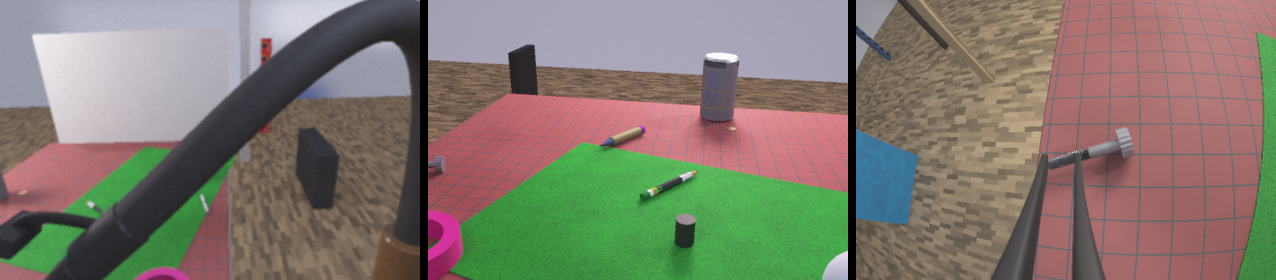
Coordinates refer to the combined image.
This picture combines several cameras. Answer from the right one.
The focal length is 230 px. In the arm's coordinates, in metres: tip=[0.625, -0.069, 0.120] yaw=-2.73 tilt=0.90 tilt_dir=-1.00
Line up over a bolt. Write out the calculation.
Bolt: at (1097, 149)
Spot straight below the gripper: (1088, 182)
Error right in the image ≈ 0.011 m
Error up in the image ≈ 0.023 m
Image right, in the arm's axes = (cos(yaw), sin(yaw)) = (cos(-2.73), sin(-2.73)) = (-0.916, -0.400)
Image up, in the arm's axes = (-sin(yaw), cos(yaw)) = (0.400, -0.916)
Move = error right · image right + error up · image up = 0.011 · (-0.916, -0.400) + 0.023 · (0.400, -0.916) = (-0.001, -0.025) m
Goal = tip + move = (0.625, -0.069) + (-0.001, -0.025) = (0.624, -0.094) m
Length of the move = √((-0.001)² + (-0.025)²) = 0.025 m
Already lined up (within 0.02 m)? 0.025 ≥ 0.02, so no
